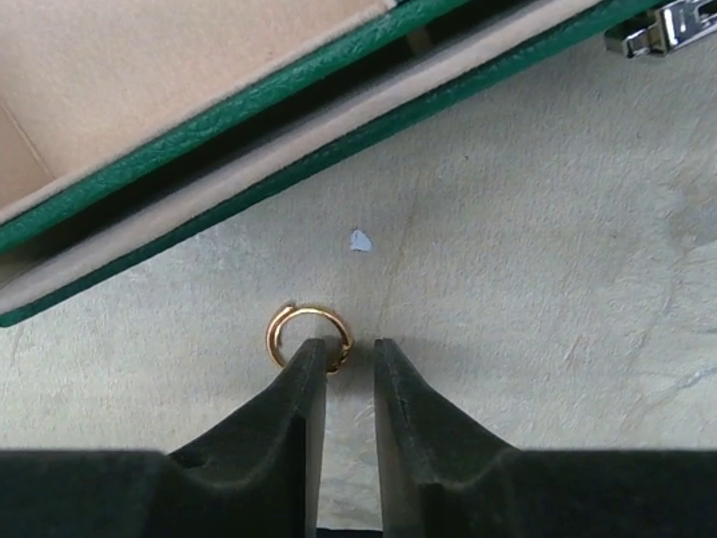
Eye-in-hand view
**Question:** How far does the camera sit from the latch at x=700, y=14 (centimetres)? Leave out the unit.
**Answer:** 6.7

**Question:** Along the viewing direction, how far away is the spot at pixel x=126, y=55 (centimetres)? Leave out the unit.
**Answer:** 8.6

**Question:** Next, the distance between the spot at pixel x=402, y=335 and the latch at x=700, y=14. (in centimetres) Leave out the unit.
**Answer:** 9.9

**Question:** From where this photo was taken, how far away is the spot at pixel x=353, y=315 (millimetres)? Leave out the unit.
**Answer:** 149

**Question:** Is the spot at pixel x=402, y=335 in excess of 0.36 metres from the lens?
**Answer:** no

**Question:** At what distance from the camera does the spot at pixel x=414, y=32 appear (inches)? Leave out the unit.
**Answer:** 2.7

